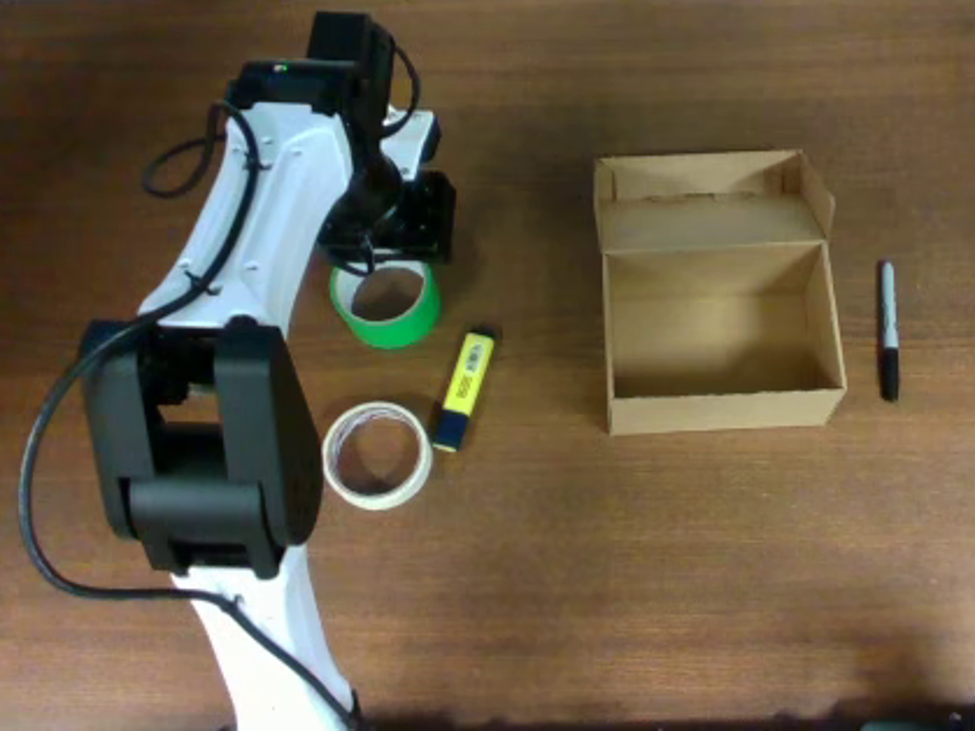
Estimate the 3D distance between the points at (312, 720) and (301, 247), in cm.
29.2
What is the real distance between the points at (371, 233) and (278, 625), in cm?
31.0
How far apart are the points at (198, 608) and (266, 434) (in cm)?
14.1
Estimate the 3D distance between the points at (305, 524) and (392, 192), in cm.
29.2
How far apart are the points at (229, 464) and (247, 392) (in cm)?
4.2
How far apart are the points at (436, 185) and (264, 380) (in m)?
0.350
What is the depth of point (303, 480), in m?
0.548
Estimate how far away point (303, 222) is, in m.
0.594
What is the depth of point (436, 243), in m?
0.804
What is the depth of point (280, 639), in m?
0.596
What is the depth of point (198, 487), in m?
0.525
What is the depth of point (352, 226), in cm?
78.4
